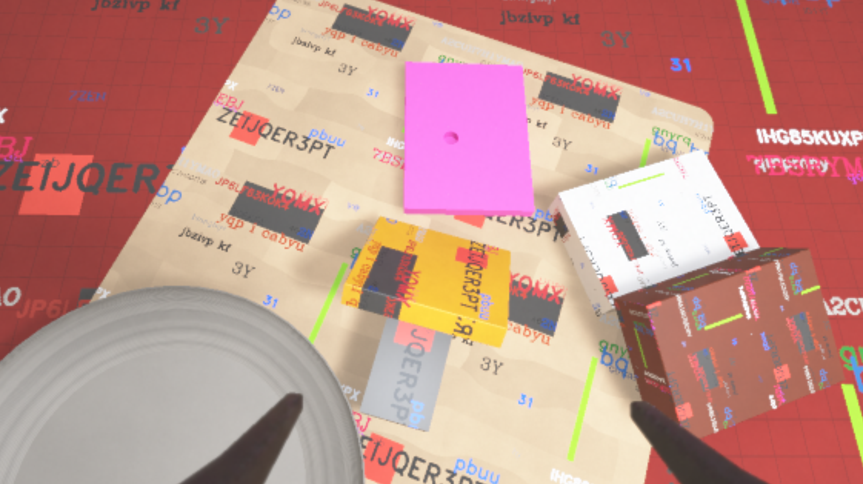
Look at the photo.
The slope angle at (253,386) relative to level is 0 deg.
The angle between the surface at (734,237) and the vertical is 90 deg.
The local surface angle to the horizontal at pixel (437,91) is 0 deg.
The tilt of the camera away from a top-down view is 20 deg.
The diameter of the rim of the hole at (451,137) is 1 centimeter.
